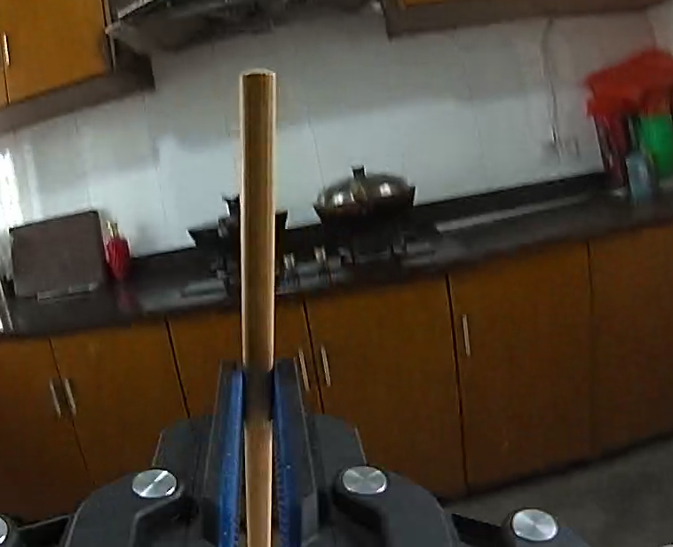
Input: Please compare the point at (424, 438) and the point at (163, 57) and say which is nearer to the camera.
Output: The point at (424, 438).
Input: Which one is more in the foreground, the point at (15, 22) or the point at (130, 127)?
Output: The point at (15, 22) sits closer.
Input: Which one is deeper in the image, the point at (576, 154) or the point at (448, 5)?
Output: That's the point at (576, 154).
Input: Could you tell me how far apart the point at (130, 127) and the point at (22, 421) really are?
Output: Close to 1.16 m.
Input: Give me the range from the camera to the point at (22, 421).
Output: I'd estimate 1.52 m.
